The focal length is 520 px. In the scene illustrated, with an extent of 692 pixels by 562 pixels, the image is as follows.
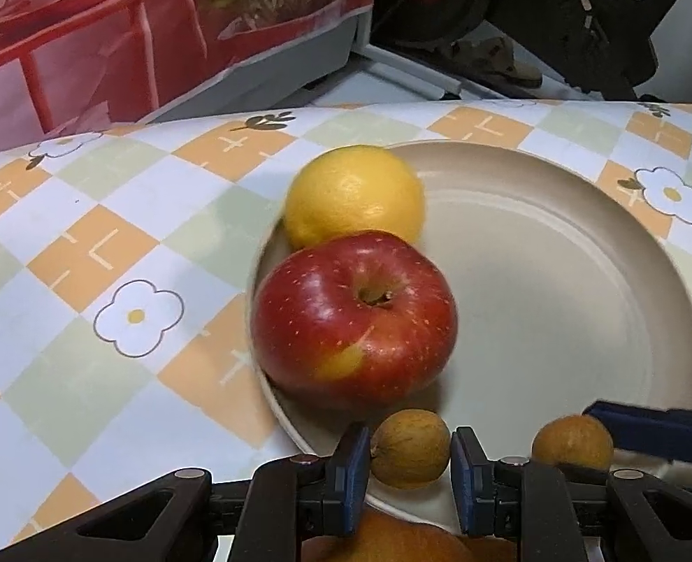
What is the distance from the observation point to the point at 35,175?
0.967ft

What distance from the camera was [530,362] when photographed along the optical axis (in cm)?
21.4

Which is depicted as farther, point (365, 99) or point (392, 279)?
point (365, 99)

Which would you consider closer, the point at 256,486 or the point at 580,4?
the point at 256,486

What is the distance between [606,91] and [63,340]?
1175 millimetres

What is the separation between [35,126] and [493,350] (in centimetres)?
71.1

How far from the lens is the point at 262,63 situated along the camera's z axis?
974 mm

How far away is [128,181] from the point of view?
0.943 ft

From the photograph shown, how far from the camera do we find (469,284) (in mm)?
239

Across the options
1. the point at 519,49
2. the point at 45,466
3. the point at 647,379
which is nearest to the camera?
the point at 45,466

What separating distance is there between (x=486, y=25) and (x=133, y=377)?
130.7cm

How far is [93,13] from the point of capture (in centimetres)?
60.9

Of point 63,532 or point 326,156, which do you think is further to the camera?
point 326,156

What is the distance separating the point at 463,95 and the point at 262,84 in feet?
1.68

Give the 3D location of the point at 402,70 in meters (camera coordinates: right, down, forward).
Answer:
(0.132, -0.531, 1.238)

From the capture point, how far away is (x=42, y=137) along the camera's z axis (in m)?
0.66

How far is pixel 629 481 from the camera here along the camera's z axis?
8.7cm

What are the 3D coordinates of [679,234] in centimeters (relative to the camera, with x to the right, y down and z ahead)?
(20.5, -3.2, 27.6)

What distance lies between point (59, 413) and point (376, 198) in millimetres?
162

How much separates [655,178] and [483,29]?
3.639 feet

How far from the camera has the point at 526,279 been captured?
24.2cm

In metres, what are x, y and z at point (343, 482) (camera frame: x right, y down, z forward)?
(-0.001, 0.043, 0.107)

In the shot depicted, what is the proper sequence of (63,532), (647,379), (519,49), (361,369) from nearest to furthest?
(63,532), (361,369), (647,379), (519,49)
